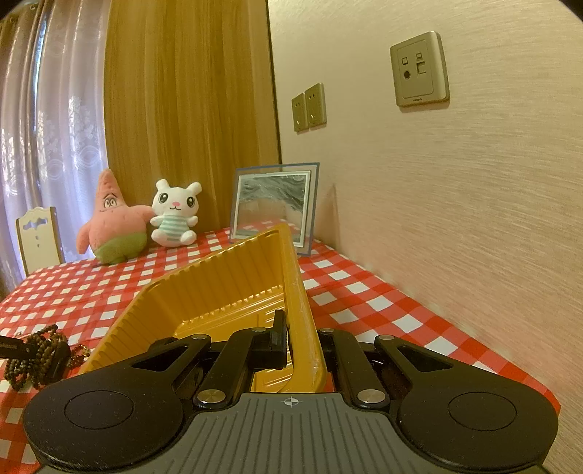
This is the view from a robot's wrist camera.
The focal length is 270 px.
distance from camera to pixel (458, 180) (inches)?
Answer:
Approximately 9.1 inches.
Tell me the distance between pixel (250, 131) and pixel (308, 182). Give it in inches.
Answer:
Approximately 13.7 inches.
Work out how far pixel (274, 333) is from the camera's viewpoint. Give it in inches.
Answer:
Approximately 4.0 inches.
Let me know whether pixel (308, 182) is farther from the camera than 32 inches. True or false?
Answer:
False.
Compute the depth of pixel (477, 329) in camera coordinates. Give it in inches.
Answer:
Approximately 9.0 inches.
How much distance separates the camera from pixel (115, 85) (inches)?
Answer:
Approximately 21.1 inches.
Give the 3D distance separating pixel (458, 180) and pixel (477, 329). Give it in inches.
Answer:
Approximately 6.2 inches.
